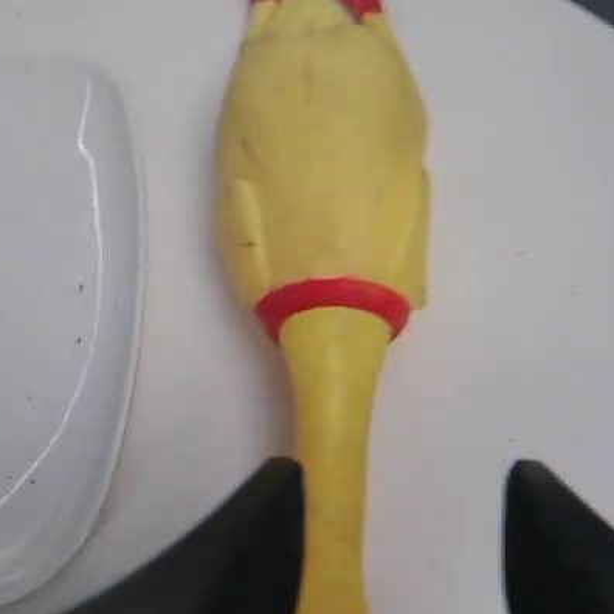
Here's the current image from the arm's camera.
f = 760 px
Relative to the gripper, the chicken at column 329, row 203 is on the left.
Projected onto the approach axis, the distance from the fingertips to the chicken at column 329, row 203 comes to 15.6 cm.
